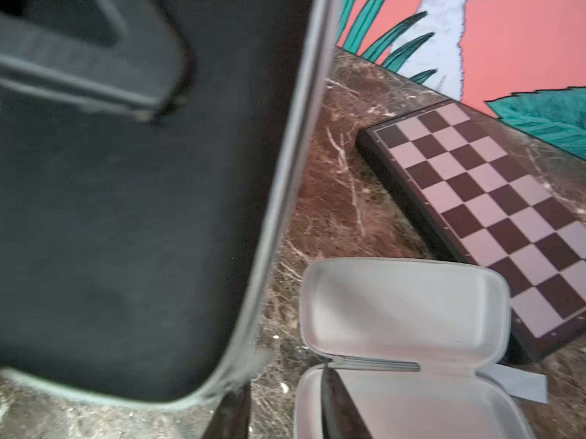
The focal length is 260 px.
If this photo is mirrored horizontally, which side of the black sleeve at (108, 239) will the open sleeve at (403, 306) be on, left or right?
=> left
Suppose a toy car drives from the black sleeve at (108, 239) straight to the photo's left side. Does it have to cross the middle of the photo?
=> no
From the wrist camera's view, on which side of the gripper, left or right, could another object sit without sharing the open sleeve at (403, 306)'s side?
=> left
